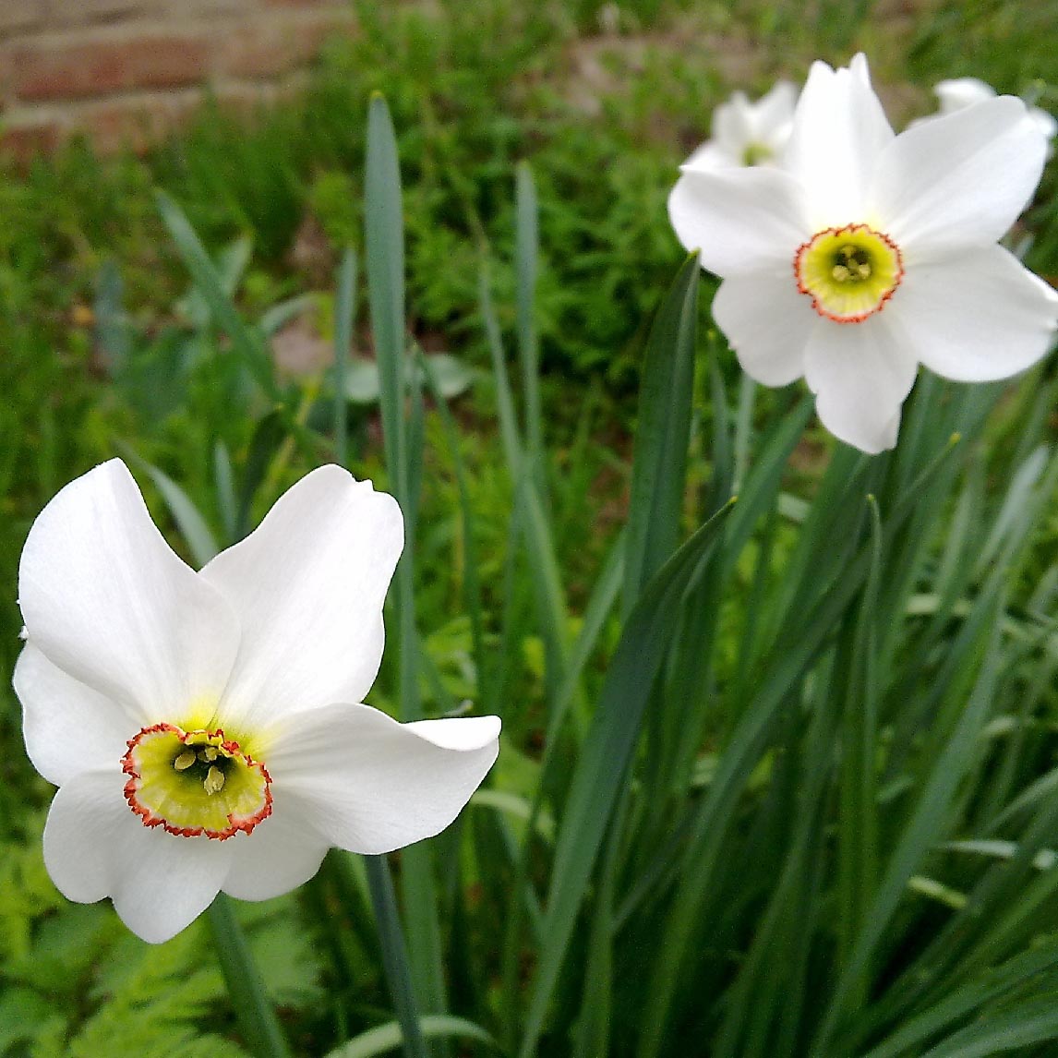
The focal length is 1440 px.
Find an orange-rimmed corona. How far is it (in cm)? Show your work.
Location: (195, 783)
Endpoints: (122, 759), (270, 807)
Size in the image = √((270 − 122)² + (807 − 759)²) = 156 px
True size ≈ 1.8 cm
Distance from the camera = focal length × true size ÷ size in the image = 1440 × 1.8 ÷ 156 = 16.6 cm
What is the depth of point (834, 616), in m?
0.222
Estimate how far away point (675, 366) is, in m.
0.210
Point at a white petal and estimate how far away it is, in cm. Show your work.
Location: (309, 598)
Endpoints: (267, 725), (352, 475)
Size in the image = √((352 − 267)² + (725 − 475)²) = 264 px
True size ≈ 3.0 cm
Distance from the camera = focal length × true size ÷ size in the image = 1440 × 3.0 ÷ 264 = 16.4 cm
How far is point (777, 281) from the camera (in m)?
0.220
